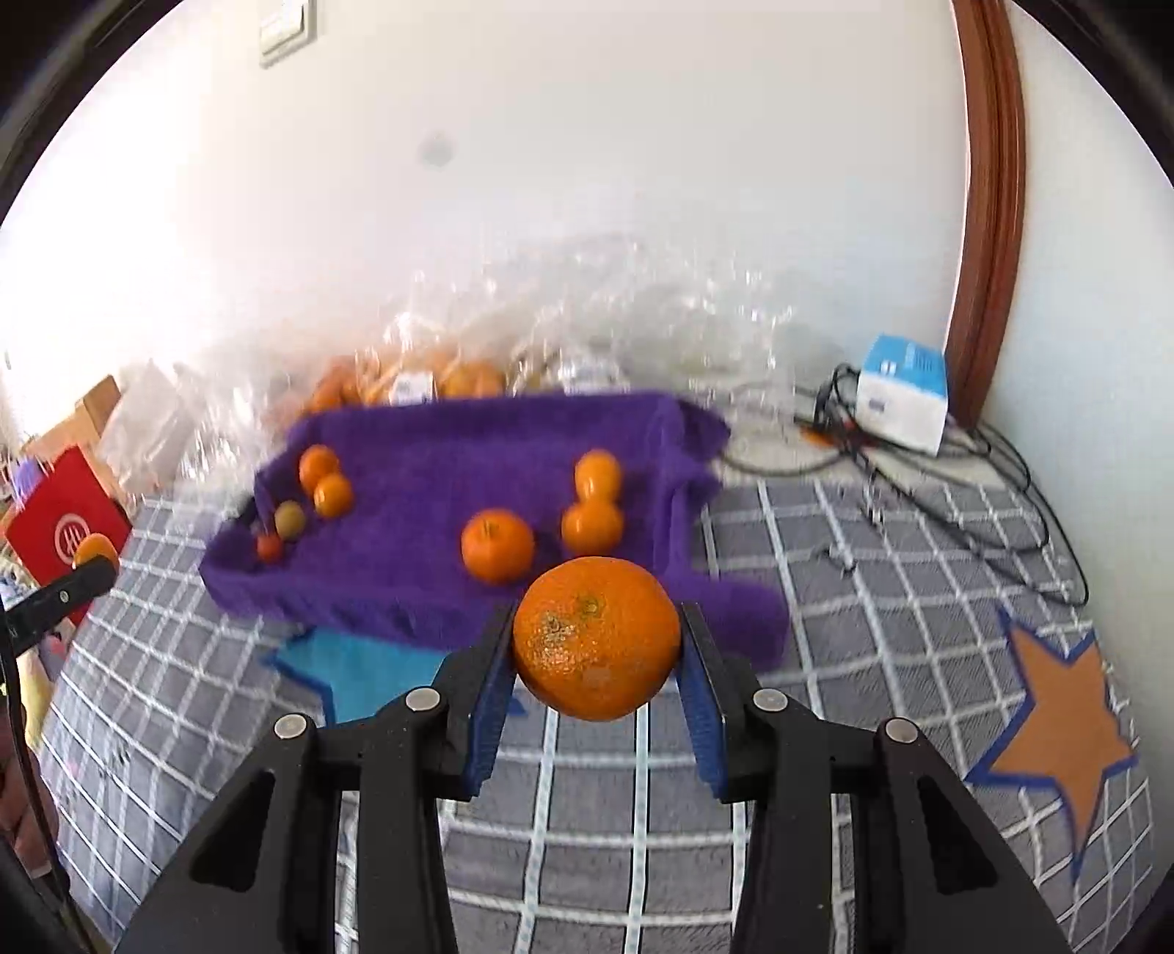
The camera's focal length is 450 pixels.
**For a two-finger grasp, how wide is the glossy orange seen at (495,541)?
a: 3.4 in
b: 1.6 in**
b

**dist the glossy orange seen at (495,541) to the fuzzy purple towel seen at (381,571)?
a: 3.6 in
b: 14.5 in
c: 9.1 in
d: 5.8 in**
a

